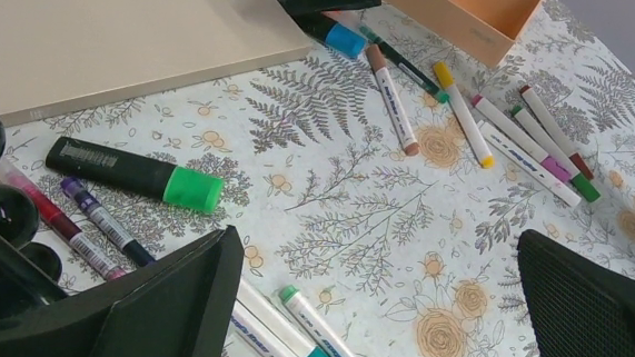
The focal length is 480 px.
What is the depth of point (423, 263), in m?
0.368
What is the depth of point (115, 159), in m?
0.305
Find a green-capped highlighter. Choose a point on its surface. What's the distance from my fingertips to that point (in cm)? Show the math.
Where the fingertips would meet: at (376, 234), depth ~ 14.9 cm
Green-capped highlighter: at (132, 172), depth ~ 30.4 cm
Ahead = object depth - fingertip depth = 30.4 - 14.9 = 15.5 cm
Right of the fingertips ~ -15.8 cm
Down from the fingertips ~ -1.9 cm
Total distance = sqrt(ahead**2 + right**2 + down**2) = sqrt(15.5**2 + (-15.8)**2 + (-1.9)**2) = 22.2 cm
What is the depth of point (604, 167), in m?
0.512
